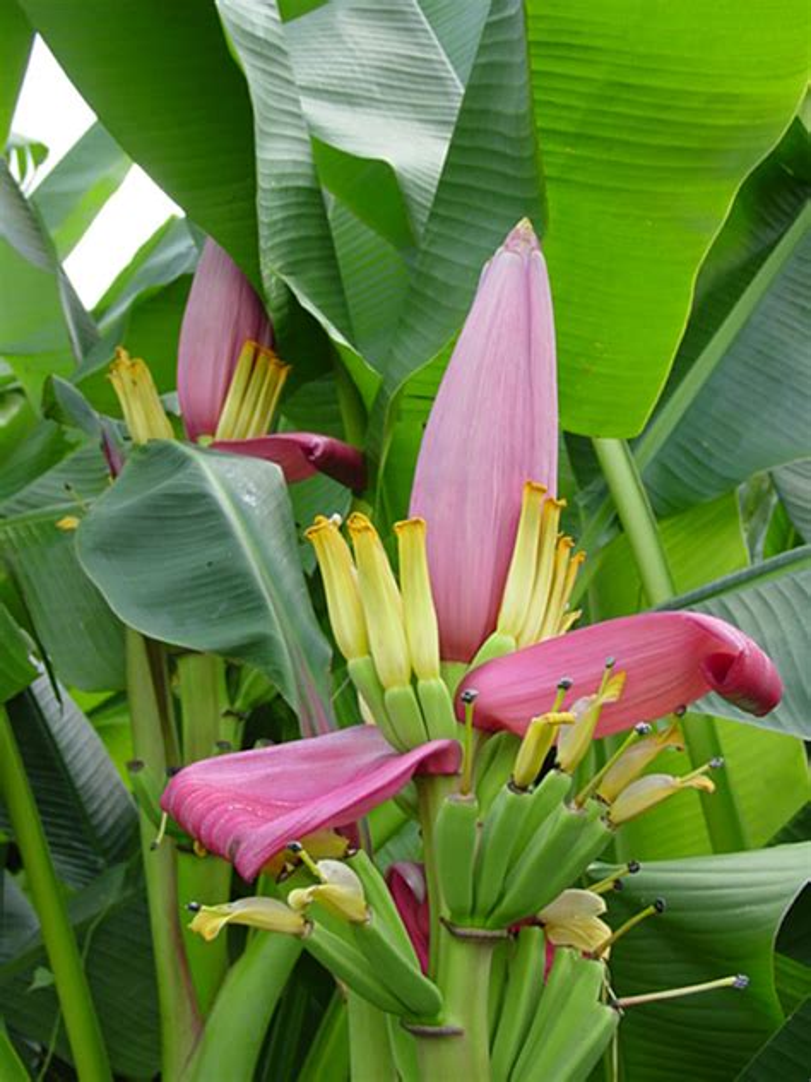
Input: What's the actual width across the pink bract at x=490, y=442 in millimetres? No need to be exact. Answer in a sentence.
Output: I'd put it at 52 millimetres.
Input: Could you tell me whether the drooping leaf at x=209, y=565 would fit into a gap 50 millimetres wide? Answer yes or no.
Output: No.
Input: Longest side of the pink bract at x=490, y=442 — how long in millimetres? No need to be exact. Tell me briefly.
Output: Estimated 180 millimetres.
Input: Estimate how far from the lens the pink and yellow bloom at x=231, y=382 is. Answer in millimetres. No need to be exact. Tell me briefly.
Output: 1193 millimetres, roughly.
